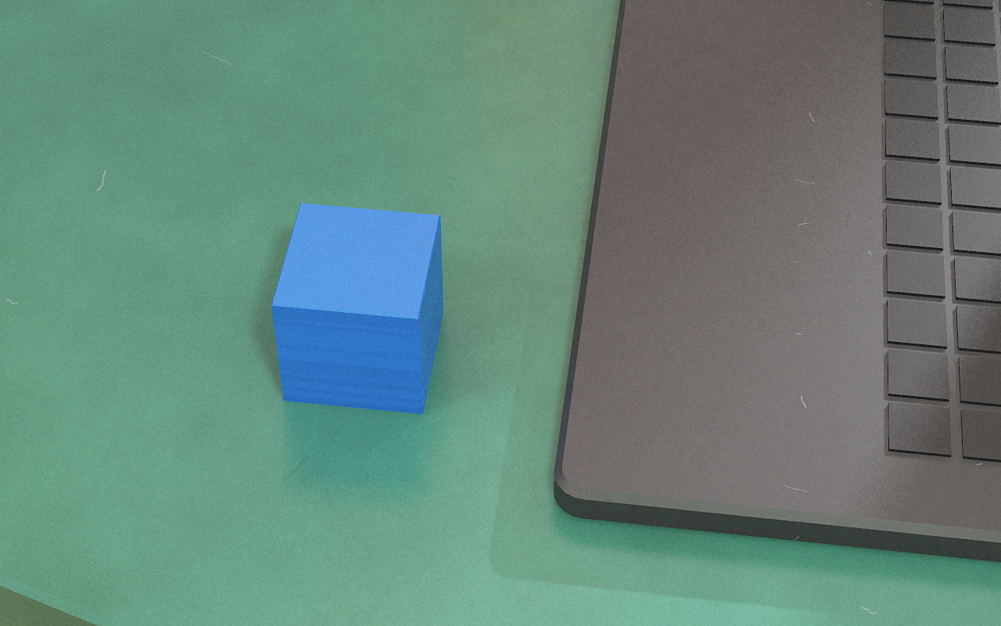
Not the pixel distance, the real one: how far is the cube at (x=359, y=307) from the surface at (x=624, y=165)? About 11.4 cm
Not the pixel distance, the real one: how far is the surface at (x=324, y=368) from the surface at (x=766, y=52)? About 18.9 cm
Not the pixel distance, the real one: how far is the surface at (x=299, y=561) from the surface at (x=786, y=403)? About 13.5 cm
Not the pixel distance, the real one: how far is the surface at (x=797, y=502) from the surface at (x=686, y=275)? About 8.3 cm
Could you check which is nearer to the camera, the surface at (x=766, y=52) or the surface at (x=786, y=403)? The surface at (x=786, y=403)
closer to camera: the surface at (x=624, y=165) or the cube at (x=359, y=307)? The cube at (x=359, y=307)
